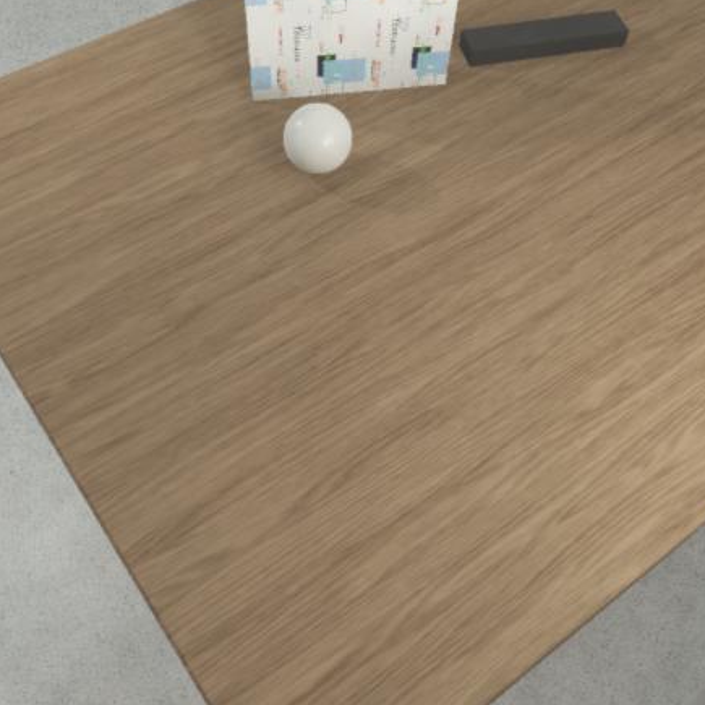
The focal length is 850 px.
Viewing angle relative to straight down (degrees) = 34
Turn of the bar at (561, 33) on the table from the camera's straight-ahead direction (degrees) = 74
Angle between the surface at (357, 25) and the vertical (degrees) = 0
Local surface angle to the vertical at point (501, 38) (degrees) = 89
